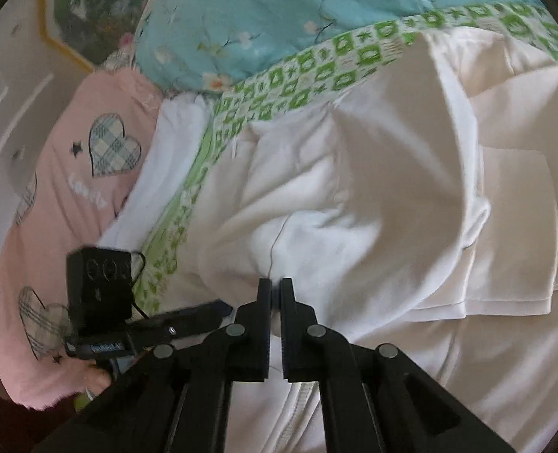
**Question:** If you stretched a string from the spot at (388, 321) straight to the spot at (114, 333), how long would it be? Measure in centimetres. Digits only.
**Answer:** 18.1

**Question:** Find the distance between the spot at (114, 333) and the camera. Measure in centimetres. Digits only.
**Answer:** 12.0

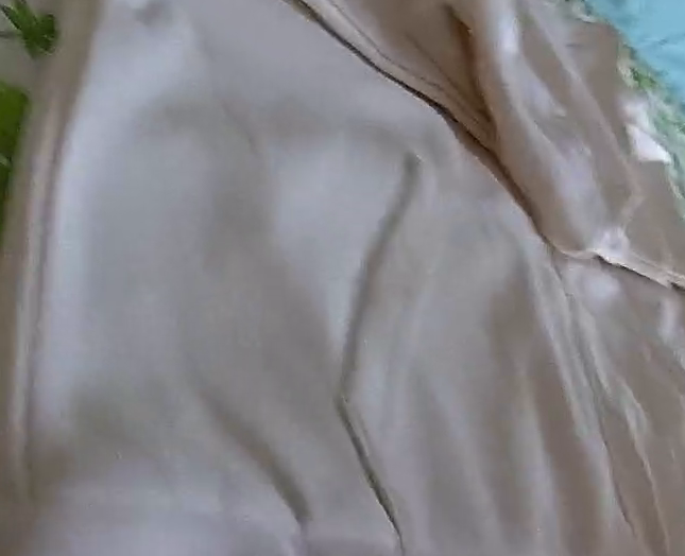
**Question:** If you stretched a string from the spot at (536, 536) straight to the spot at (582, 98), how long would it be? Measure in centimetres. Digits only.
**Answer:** 29.0

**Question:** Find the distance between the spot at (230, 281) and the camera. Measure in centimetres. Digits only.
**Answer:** 14.5

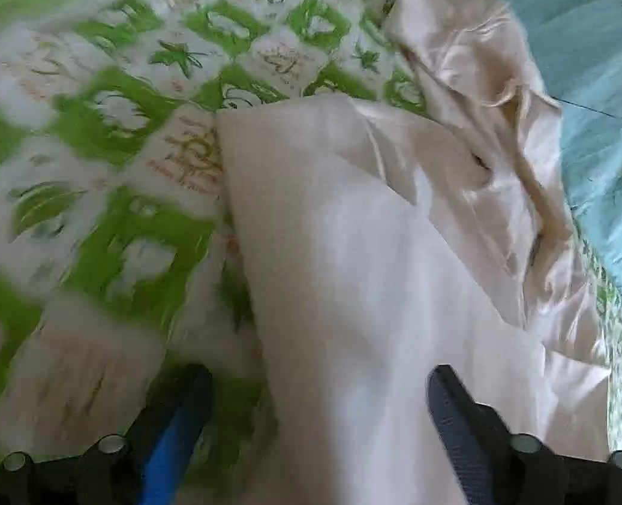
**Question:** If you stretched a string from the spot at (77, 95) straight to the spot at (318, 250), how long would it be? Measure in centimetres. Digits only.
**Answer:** 11.2

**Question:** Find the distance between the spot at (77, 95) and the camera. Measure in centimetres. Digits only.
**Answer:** 11.3

